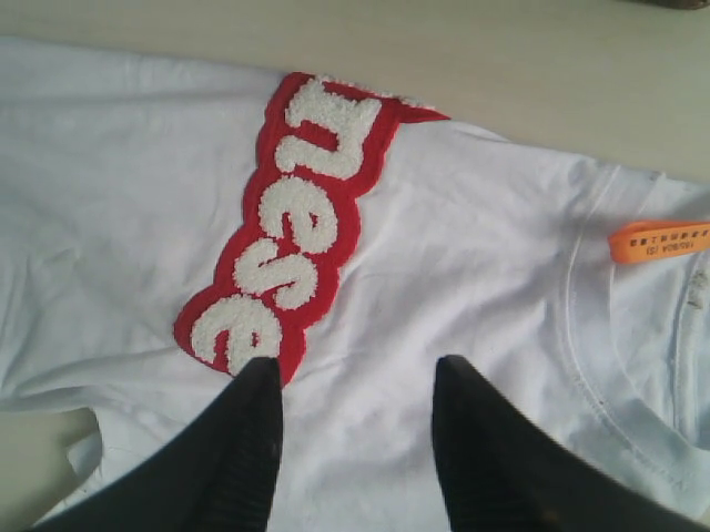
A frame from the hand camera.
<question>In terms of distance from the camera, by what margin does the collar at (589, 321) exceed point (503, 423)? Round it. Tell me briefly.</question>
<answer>About 16 centimetres.</answer>
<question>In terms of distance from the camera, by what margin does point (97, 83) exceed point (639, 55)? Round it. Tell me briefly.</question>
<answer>About 5 centimetres.</answer>
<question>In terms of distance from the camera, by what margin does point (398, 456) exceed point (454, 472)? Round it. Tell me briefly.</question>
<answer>About 16 centimetres.</answer>
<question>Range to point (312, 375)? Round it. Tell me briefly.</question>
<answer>26 centimetres, roughly.</answer>
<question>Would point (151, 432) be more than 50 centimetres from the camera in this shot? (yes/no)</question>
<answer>No.</answer>
